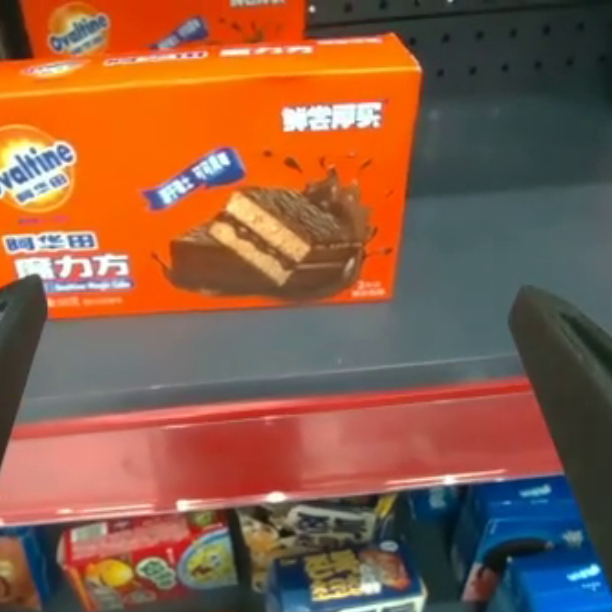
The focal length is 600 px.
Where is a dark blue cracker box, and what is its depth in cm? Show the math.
Location: (346, 592)
Opposite edges: (267, 592), (426, 592)
Size in pixels = 426 - 267 = 159 px
True size ≈ 11.3 cm
Depth = focal length × true size / size in pixels = 600 × 11.3 / 159 = 42.6 cm
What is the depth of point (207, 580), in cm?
58.0
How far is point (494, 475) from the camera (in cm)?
23.5
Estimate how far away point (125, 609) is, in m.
0.578
